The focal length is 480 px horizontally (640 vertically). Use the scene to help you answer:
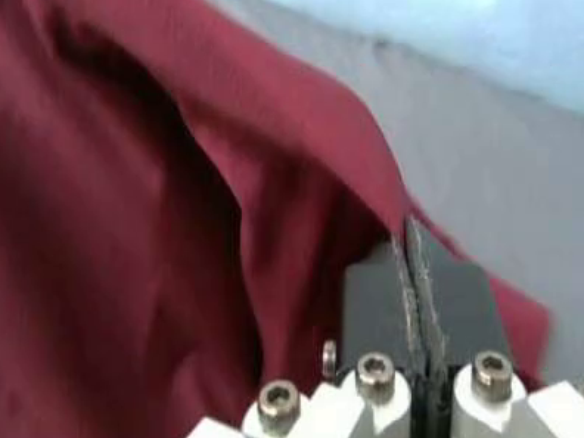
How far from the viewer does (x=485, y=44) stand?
49.0cm

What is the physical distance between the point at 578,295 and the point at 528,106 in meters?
0.178

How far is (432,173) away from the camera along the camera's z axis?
1.562 ft

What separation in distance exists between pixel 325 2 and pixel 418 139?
0.195m

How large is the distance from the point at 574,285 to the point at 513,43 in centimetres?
19.7

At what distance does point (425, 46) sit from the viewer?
1.779 feet

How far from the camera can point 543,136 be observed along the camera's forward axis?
466 millimetres

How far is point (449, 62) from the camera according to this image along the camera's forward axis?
0.533 metres

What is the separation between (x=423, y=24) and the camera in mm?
527

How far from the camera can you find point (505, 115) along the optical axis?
48.9cm

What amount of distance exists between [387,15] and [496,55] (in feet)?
0.430

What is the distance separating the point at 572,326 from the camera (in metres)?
0.364

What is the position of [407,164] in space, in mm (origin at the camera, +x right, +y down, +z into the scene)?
(120, -42, 487)

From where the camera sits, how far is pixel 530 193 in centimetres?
43.8

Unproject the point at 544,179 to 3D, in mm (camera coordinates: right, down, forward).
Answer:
(247, -30, 442)

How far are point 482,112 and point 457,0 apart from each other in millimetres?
90

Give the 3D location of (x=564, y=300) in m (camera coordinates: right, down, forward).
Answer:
(0.231, 0.051, 0.379)
